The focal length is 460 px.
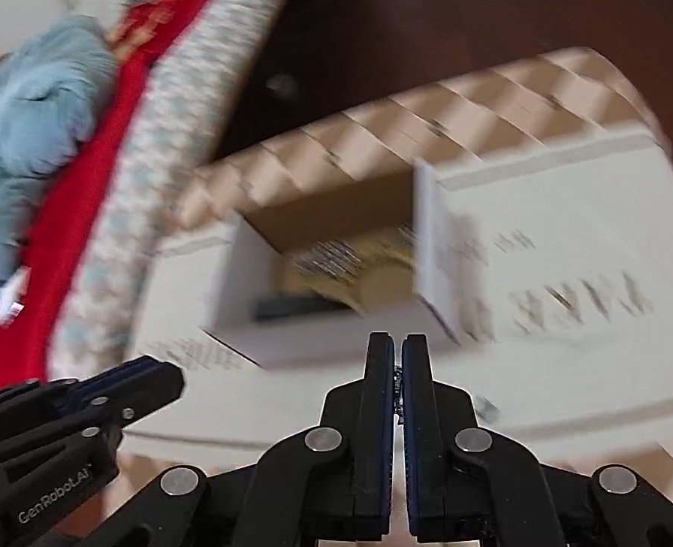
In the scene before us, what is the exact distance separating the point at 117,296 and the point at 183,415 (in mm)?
254

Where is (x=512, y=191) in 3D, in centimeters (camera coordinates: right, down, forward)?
(14.7, -6.8, 36.4)

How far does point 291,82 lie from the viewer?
1.506 metres

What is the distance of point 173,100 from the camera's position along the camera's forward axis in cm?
78.3

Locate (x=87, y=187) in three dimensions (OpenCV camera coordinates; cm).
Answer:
(-41.4, -12.9, 67.6)

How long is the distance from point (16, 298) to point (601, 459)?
75.6cm

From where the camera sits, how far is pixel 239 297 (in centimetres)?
39.0

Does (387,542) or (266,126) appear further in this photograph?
(266,126)

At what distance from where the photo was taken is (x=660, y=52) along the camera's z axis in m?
0.871

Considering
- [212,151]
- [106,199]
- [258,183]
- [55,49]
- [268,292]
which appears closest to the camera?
[268,292]

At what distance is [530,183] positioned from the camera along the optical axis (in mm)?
360

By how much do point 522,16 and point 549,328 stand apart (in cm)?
128.0

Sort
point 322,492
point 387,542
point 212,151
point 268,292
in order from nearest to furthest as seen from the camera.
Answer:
point 322,492
point 387,542
point 268,292
point 212,151

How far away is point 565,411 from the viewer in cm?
26.2

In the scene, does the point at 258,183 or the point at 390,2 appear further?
the point at 390,2

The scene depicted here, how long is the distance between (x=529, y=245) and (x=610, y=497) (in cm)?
29.9

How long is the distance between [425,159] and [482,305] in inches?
6.64

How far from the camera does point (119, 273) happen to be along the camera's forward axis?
1.974 feet

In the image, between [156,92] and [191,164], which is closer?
[191,164]

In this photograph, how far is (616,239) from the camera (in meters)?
0.299

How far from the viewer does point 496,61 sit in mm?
1120

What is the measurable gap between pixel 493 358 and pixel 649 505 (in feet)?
0.842

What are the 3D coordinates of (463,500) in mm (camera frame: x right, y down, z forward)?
(20, 39, 70)
